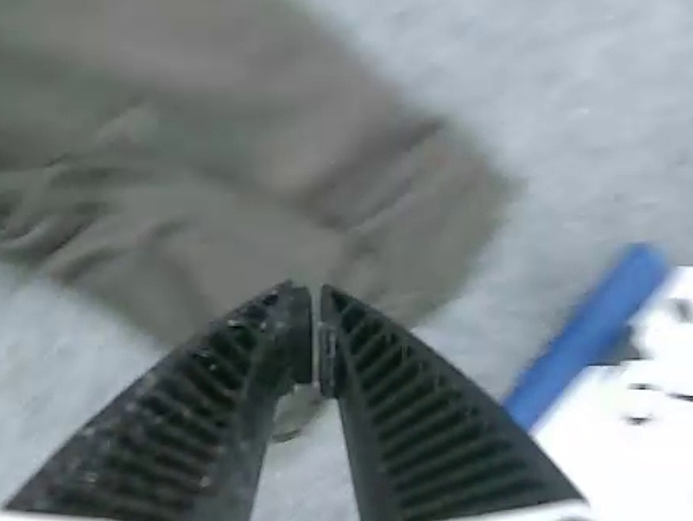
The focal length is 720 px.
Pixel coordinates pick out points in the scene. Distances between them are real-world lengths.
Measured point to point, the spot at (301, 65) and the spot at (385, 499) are 21.2 cm apart.
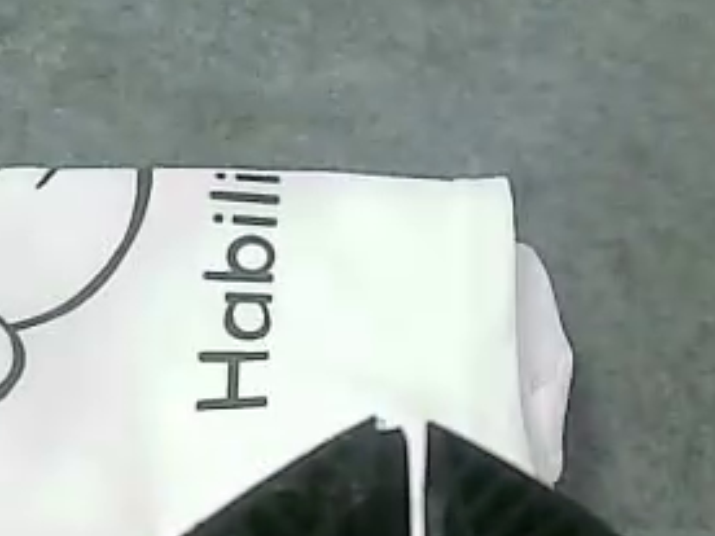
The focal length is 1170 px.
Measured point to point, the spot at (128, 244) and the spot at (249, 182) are 3.7 cm apart.
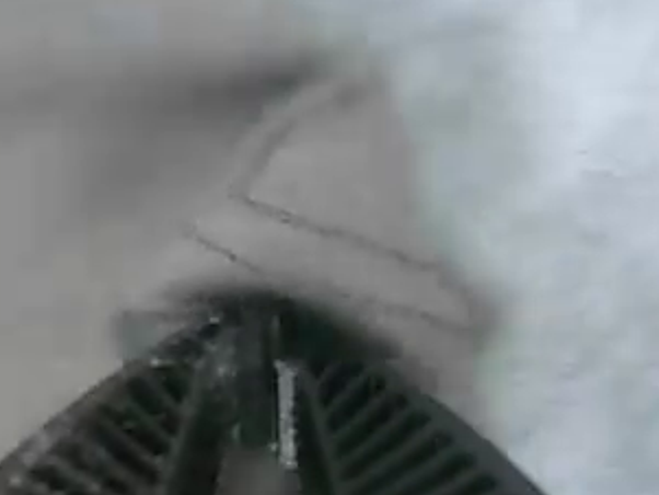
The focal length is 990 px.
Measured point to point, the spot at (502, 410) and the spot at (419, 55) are 6.1 cm apart.
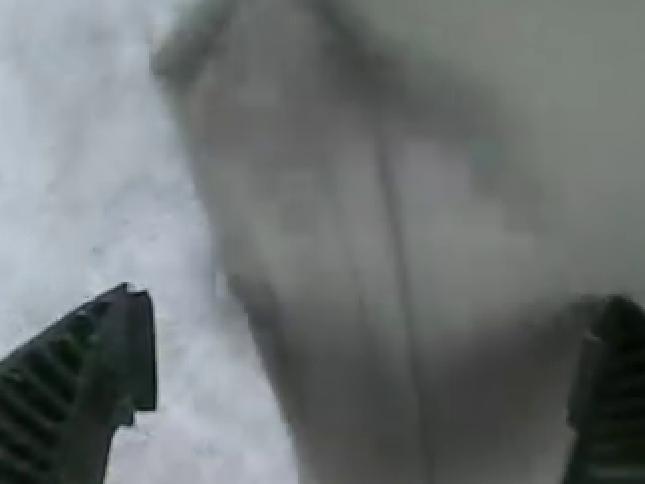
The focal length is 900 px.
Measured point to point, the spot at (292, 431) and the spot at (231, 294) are 3.2 cm apart.
